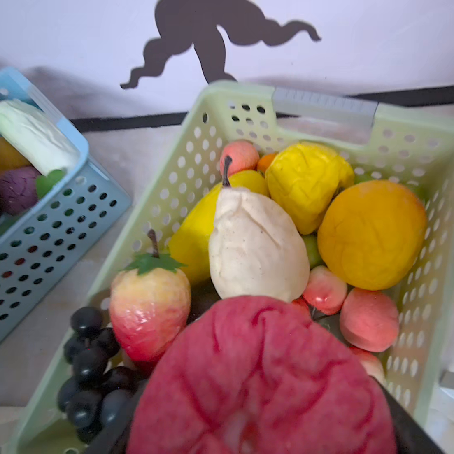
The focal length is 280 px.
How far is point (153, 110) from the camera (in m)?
0.389
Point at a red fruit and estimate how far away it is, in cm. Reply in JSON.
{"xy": [261, 412], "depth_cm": 6.2}
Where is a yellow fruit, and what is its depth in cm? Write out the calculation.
Location: (371, 232)
Edge pixels: (350, 284), (393, 183)
Span in pixels = sqrt((393 - 350)**2 + (284 - 183)**2) = 110 px
Actual span ~ 7.1 cm
Distance = focal length * actual span / span in pixels = 280 * 7.1 / 110 = 18.1 cm
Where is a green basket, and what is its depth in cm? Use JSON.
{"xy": [417, 151], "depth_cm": 20.1}
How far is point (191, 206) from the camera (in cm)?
26.1
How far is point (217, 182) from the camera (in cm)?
28.7
